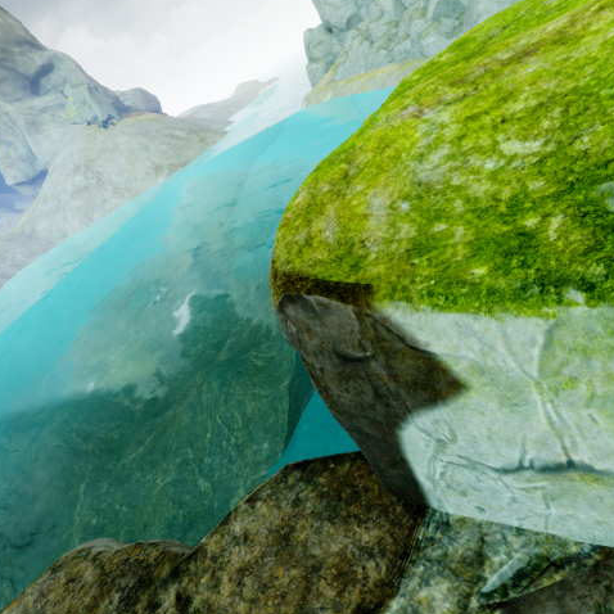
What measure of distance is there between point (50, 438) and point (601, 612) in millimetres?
23265

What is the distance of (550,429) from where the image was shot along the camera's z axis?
1.44 meters

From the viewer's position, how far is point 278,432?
12.8 m

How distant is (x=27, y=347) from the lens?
2409 cm

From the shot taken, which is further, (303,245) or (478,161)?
(303,245)

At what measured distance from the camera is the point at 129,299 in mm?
28804

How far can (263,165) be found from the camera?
27.5m

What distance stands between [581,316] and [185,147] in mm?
44070

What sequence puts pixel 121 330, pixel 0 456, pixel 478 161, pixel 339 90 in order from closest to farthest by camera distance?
pixel 478 161, pixel 0 456, pixel 121 330, pixel 339 90

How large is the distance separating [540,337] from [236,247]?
2549 centimetres

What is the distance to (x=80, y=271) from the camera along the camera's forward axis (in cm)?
3050

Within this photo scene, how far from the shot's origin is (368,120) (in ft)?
8.43

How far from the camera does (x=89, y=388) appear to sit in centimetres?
2262

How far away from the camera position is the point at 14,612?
3470mm

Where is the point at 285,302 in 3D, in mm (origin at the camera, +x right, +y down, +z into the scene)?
(-105, -16, 1916)

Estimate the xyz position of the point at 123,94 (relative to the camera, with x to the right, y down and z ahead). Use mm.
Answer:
(-22307, -25577, 49835)

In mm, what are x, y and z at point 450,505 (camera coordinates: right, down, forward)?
(666, 936, 1930)

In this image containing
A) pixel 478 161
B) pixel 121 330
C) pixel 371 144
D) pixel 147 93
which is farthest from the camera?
pixel 147 93

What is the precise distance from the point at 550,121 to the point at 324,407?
5823 mm

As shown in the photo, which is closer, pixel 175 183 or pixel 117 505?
pixel 117 505

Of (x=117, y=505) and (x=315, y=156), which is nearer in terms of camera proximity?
(x=117, y=505)

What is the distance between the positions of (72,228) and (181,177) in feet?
36.5

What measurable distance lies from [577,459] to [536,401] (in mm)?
238
